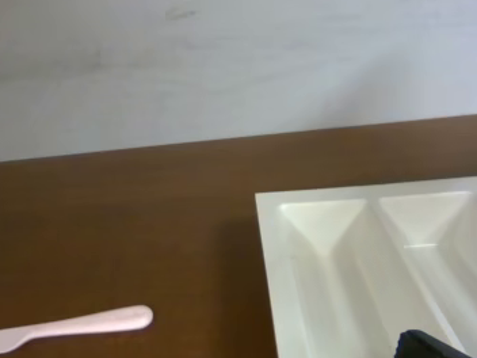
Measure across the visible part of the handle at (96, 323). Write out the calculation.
Physical size ~ 9.3 cm
Edges: (29, 335), (152, 314)
Apparent size = sqrt((152 - 29)**2 + (335 - 314)**2) = 125 px
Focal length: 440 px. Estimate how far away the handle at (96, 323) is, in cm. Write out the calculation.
Distance = focal length * physical size / apparent size = 440 * 9.3 / 125 = 32.7 cm
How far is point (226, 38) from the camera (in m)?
0.542
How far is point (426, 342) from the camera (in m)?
0.084
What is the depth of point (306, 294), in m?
0.334
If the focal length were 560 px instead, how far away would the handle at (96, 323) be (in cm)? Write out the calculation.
Distance = focal length * physical size / apparent size = 560 * 9.3 / 125 = 41.7 cm
